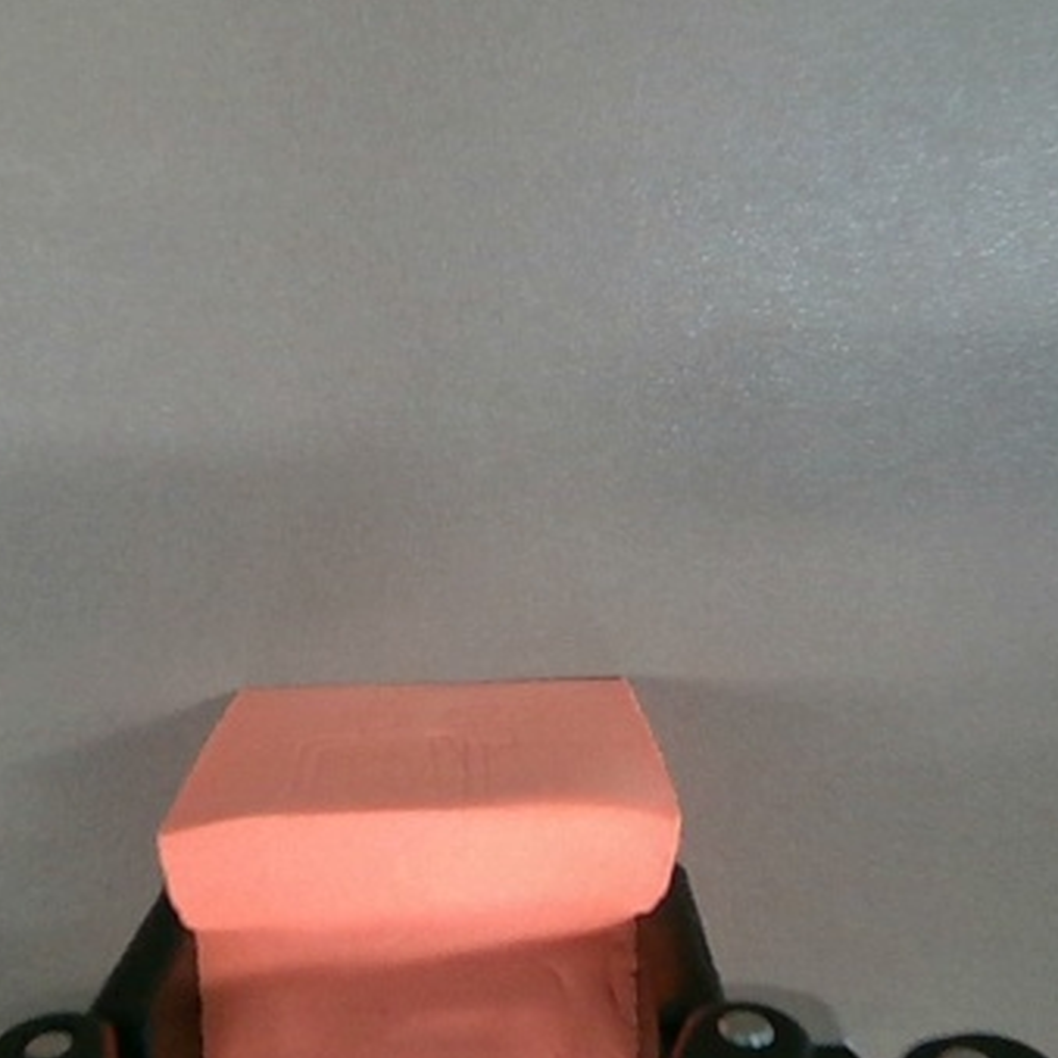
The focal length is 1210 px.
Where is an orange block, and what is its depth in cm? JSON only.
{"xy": [413, 869], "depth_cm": 13.6}
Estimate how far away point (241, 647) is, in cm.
19.4
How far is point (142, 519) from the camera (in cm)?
19.2
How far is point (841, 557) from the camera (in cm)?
19.9
